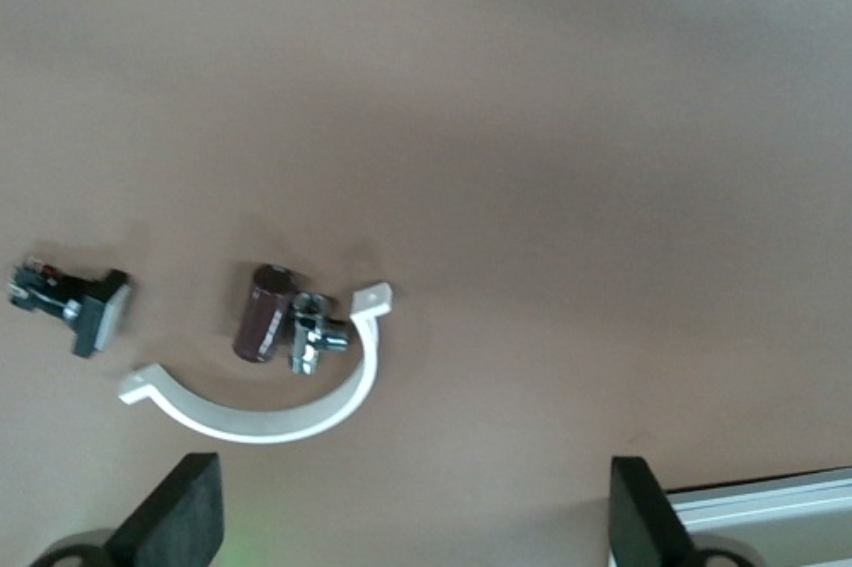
How far apart sideways are the gripper tips and the white curved clip at <273, 414>, and in what direction?
Roughly 5.0 inches to the left for the white curved clip at <273, 414>.
Which direction and how far sideways to align the fingertips with the brown cylinder at <263, 310>?
Probably 4.4 inches to the left.
How much distance separates the camera from the white curved clip at <273, 414>?
19.5 inches or so.
Find the distance between the brown cylinder at <263, 310> and the camera.
It's roughly 16.4 inches from the lens.
